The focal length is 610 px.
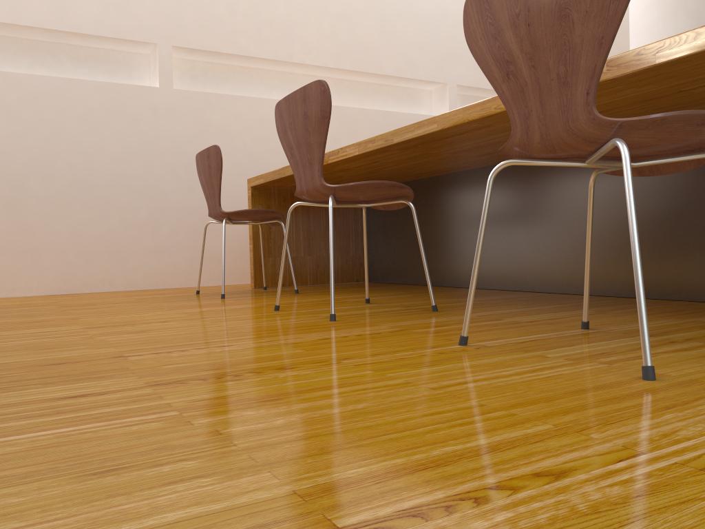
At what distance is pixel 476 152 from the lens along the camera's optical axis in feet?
7.72

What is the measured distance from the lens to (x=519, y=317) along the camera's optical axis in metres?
1.68

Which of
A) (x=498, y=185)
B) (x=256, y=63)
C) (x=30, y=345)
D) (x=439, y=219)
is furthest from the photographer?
(x=256, y=63)

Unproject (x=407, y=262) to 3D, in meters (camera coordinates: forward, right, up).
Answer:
(3.33, 0.30, 0.01)

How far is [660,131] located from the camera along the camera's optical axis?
0.96 meters

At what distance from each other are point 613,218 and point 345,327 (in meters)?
1.19

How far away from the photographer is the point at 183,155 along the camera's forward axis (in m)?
3.73

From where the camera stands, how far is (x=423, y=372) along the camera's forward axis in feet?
3.17

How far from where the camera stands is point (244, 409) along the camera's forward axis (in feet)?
2.54

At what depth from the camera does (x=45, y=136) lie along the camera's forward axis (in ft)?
11.0

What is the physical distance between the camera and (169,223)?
3694mm

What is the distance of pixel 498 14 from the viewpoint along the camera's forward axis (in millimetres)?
1109

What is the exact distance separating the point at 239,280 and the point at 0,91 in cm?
168

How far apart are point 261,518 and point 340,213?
3198mm

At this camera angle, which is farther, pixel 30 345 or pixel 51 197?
pixel 51 197

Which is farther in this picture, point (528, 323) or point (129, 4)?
point (129, 4)

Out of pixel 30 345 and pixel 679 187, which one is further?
pixel 679 187

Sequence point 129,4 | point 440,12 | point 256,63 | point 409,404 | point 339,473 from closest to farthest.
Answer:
point 339,473 < point 409,404 < point 129,4 < point 256,63 < point 440,12

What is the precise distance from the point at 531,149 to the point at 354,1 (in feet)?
11.8

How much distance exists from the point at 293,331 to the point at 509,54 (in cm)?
81

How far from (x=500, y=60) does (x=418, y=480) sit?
33.6 inches

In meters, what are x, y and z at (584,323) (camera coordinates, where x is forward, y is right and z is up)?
(1.40, 0.53, -0.13)

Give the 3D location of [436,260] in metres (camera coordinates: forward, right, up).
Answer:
(3.11, 0.43, 0.02)
